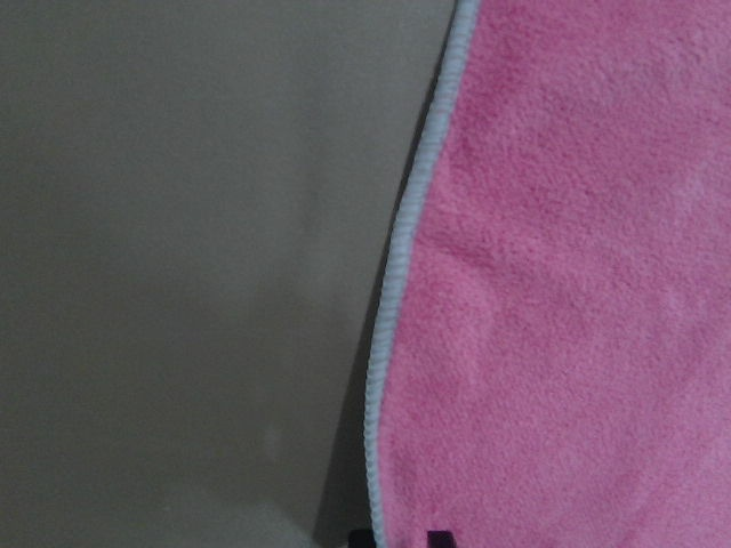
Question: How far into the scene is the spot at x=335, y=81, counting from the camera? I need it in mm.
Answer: 143 mm.

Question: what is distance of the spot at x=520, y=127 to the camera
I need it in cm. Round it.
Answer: 16 cm.

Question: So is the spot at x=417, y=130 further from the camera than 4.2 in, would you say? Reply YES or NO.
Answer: YES.

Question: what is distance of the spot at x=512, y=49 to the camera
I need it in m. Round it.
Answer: 0.16 m.

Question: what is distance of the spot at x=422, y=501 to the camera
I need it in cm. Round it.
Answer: 16 cm.

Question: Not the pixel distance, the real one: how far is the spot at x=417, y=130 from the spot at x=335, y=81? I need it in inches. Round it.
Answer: 1 in.

